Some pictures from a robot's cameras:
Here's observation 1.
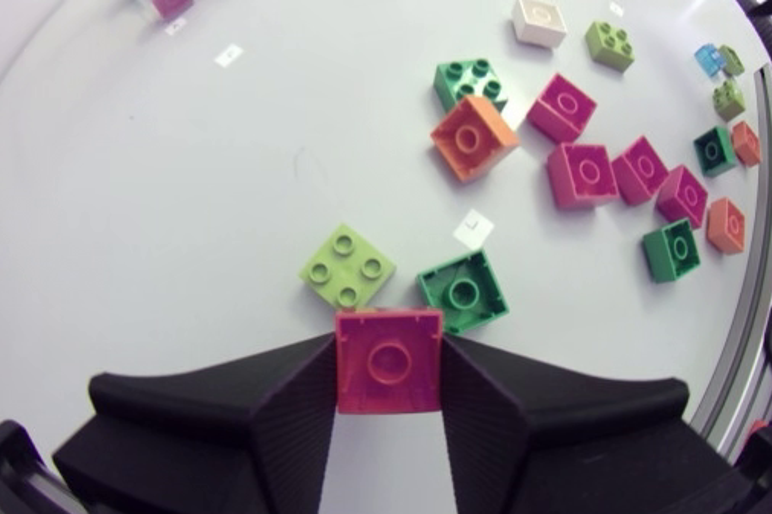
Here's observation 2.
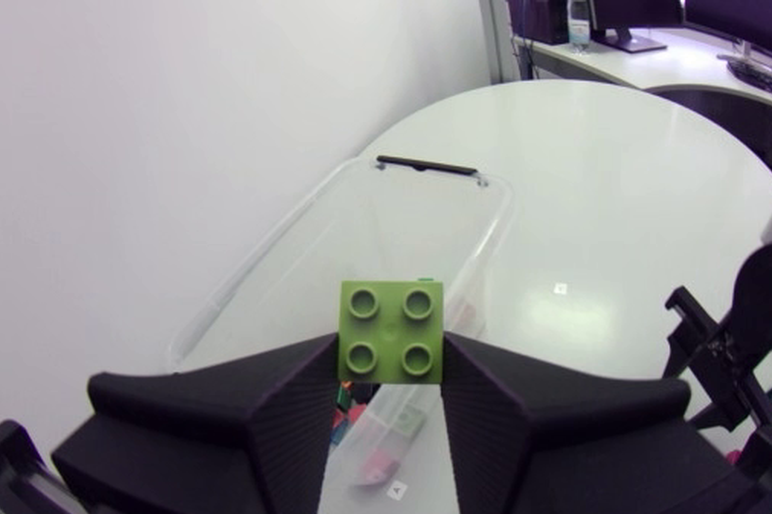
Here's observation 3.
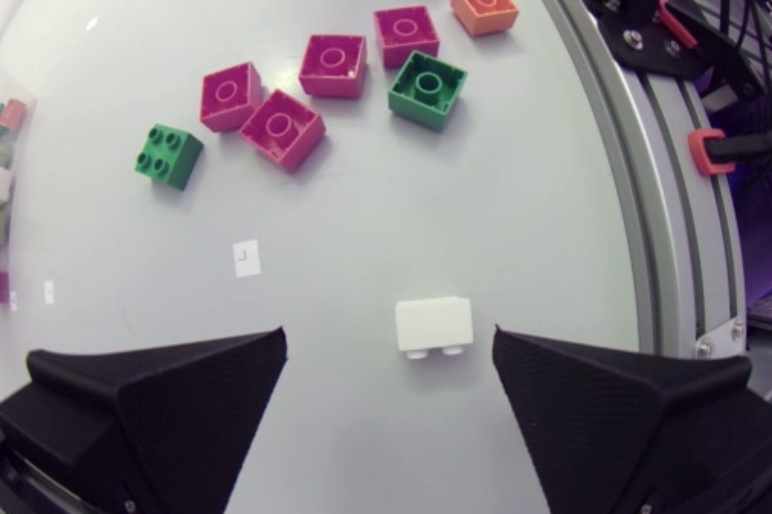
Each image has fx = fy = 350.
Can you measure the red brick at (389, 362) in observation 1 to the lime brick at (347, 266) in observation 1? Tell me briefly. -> Just about 5.9 centimetres.
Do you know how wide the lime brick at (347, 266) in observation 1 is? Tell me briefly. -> About 3.2 centimetres, judging by the image.
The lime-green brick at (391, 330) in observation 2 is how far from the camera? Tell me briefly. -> 10.0 centimetres or so.
